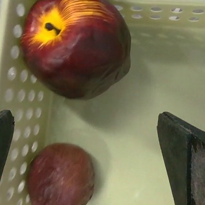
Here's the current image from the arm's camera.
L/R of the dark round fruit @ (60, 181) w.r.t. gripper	left
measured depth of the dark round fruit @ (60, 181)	7 inches
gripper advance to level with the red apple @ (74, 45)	1 inch
